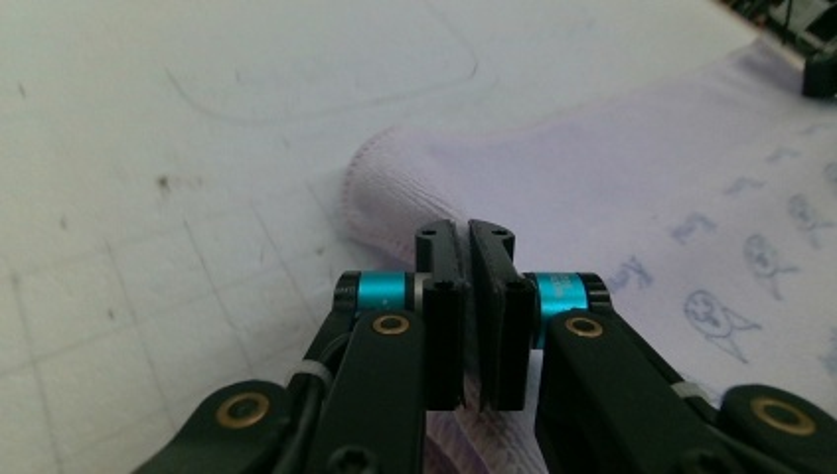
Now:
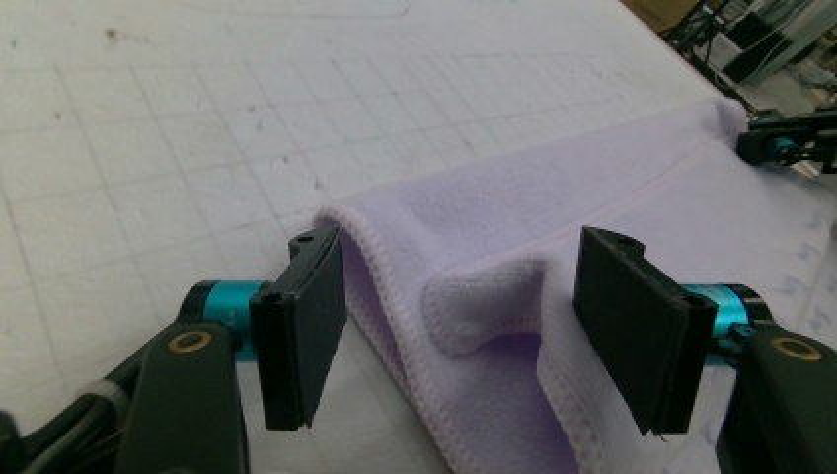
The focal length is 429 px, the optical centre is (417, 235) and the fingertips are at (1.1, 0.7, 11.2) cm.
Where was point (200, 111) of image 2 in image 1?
[264, 268]
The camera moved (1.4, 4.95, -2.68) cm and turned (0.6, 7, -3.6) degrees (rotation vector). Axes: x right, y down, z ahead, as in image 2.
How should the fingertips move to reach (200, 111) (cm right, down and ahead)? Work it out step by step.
Match in image 1: (264, 268)
Lens distortion: small
Corrected for the turn = (264, 268) rotated by (-0.6, -7, 3.6) degrees = (200, 263)
Parallax in y = 263 − 111 = 152 px
Pixels from centre = 263 − 235 = 28 px
Depth = (focal length × move down − pixels from centre × move ahead) ÷ parallax = (429 × 4.95 − 28 × (-2.68)) ÷ 152 = (2123.55 − (-75.04)) ÷ 152 = 2198.59 ÷ 152 = 14.5 cm
Right of the camera = (x − centre x) × depth ÷ focal length = (200 − 417) × 14.5 ÷ 429 = -7.3 cm
Down from the camera = (y − centre y) × depth ÷ focal length = (111 − 235) × 14.5 ÷ 429 = -4.2 cm
From the fingertips = (right, down, depth) − fingertips = (-7.3, -4.2, 14.5) − (1.1, 0.7, 11.2) = (-8.4, -4.9, 3.3) cm
Would the fingertips close on that exact spot? no
